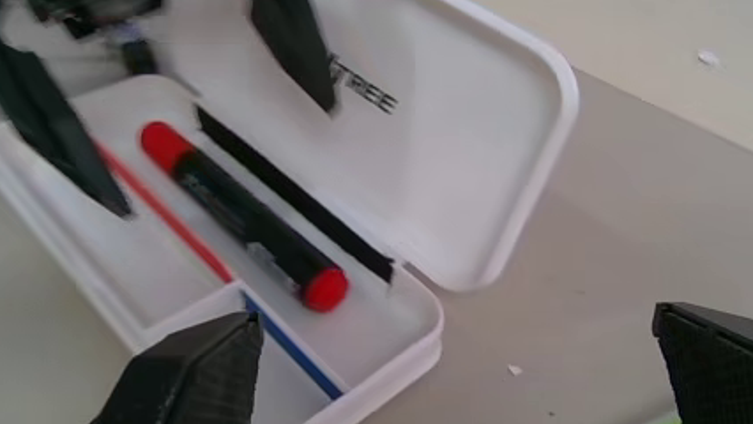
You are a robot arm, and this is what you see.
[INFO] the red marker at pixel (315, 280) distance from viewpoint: 24.3 cm.
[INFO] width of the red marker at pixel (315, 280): 1.7 cm.
